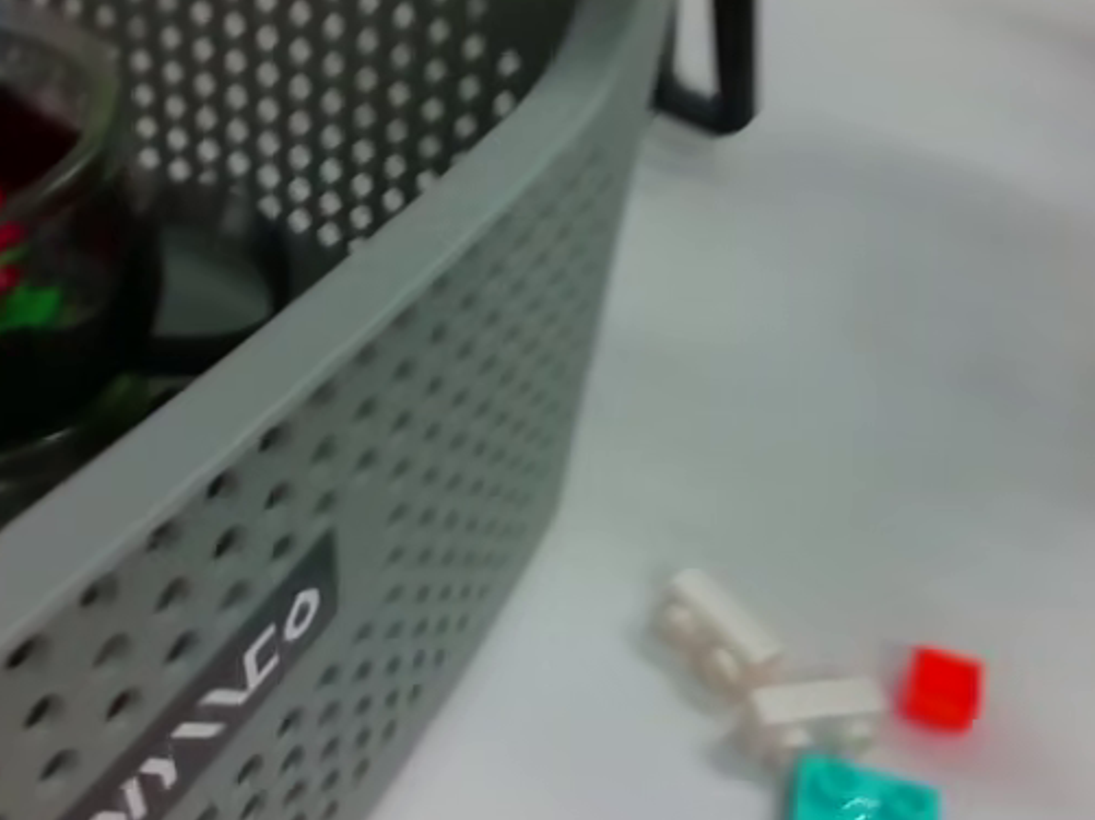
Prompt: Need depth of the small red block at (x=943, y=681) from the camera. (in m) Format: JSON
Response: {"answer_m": 0.318}

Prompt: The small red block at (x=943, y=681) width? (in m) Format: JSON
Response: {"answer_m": 0.017}

